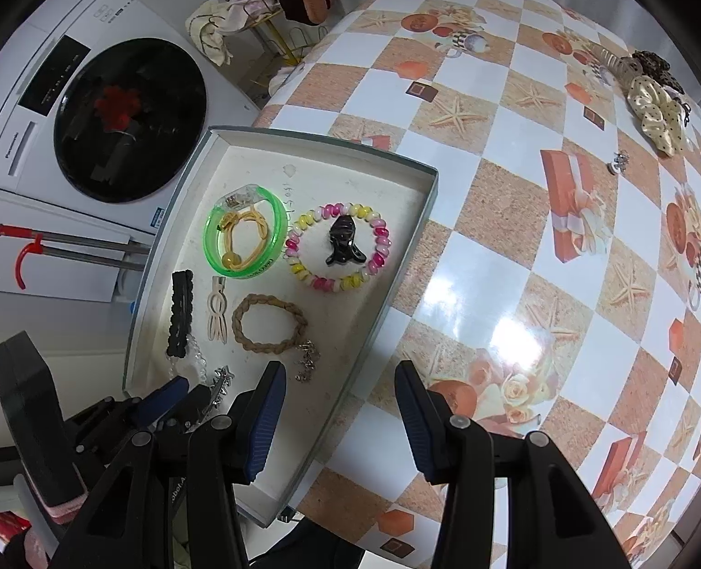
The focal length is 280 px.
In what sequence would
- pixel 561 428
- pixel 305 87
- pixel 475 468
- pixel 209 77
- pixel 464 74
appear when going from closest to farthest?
pixel 475 468, pixel 561 428, pixel 464 74, pixel 305 87, pixel 209 77

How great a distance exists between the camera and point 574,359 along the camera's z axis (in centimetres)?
14.8

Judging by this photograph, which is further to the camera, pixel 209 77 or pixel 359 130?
pixel 209 77

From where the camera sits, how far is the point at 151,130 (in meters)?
0.556

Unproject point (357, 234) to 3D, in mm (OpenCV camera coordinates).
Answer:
(5, -34, 191)

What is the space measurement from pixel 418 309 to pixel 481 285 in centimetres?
4.7

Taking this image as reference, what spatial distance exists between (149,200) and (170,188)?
8.2cm

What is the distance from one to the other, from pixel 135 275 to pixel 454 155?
38.36 inches

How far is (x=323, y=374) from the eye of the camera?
0.190m

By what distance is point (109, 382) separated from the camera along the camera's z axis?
46.9 centimetres

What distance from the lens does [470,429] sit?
0.230ft

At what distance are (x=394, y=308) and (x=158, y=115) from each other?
2.758ft

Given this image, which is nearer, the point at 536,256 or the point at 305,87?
the point at 536,256

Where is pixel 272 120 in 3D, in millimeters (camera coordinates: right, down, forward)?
(-74, -161, 234)

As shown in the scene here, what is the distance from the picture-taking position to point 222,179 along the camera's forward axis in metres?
0.238

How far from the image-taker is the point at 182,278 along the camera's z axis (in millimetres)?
228

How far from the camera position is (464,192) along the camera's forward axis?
0.604 ft

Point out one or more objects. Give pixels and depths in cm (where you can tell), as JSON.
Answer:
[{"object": "washing machine", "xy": [118, 119]}, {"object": "desk", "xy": [484, 215], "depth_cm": 17.9}]
